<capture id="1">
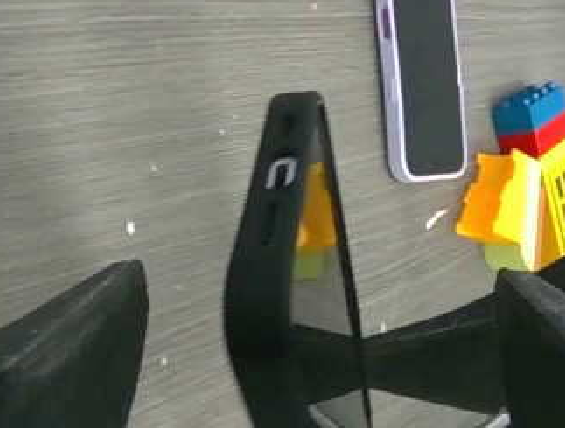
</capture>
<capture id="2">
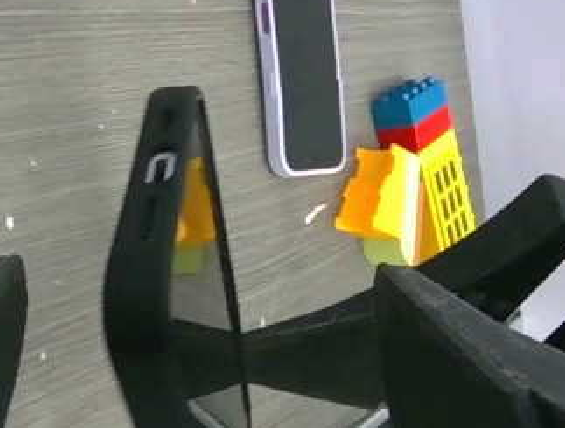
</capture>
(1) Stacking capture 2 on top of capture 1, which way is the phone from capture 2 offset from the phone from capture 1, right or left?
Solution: left
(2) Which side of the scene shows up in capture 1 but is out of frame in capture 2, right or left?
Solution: left
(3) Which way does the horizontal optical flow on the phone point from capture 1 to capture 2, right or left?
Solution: left
